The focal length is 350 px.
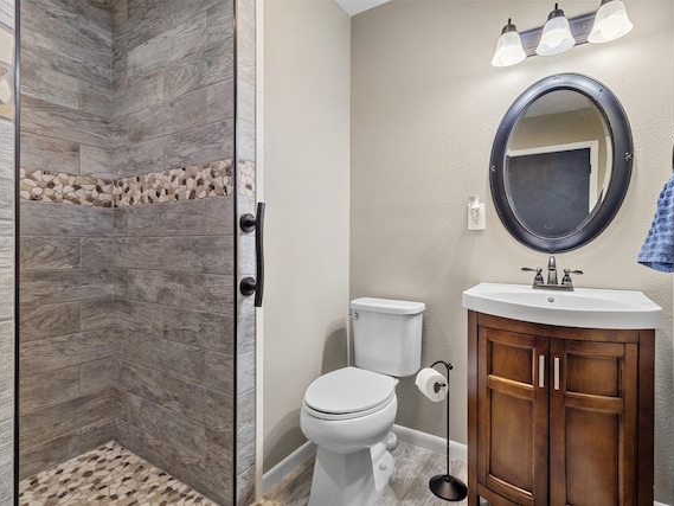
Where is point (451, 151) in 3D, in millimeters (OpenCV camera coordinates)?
(615, -545, 1890)

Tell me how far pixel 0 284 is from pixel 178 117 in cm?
125

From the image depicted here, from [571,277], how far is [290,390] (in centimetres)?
144

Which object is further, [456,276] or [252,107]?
[456,276]

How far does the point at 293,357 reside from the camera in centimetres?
179

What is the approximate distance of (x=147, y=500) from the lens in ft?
5.05

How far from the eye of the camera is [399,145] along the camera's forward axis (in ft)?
6.73

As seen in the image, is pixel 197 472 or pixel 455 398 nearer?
pixel 197 472

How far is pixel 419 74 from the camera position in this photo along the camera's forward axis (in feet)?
6.50

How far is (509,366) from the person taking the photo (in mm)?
1323

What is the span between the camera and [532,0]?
1.68 m

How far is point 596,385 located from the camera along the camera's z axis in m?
1.18

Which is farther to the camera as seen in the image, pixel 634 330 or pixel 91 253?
pixel 91 253

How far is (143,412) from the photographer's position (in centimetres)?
180

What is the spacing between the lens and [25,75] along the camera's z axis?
1.63 metres

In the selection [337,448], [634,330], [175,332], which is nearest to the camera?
[634,330]

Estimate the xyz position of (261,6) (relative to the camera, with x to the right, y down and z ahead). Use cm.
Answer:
(-32, -105, 151)

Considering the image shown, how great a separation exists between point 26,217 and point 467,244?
215cm

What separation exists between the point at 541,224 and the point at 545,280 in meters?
0.26

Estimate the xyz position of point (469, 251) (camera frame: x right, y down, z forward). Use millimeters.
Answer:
(693, -6, 1845)

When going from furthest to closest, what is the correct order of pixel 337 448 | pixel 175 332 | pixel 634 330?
pixel 175 332 → pixel 337 448 → pixel 634 330

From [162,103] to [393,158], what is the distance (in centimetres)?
123

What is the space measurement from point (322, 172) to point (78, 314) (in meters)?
1.49
